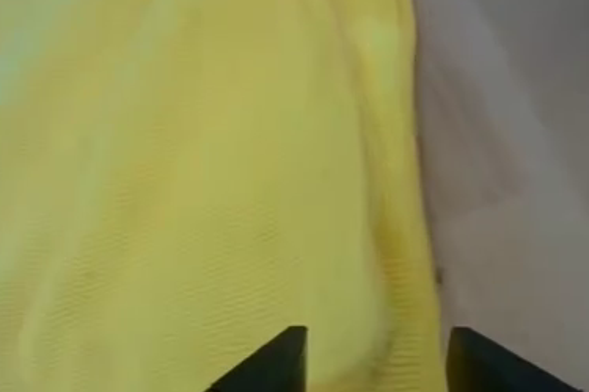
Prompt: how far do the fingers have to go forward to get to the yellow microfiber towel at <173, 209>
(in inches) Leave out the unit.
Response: 3.1

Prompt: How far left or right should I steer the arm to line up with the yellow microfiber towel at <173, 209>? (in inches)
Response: 2.6 to the left

